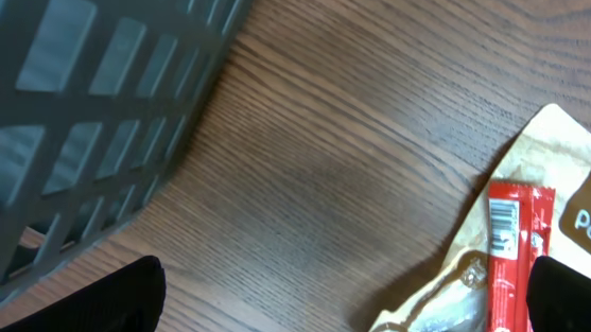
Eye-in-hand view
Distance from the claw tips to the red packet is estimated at 14 centimetres.
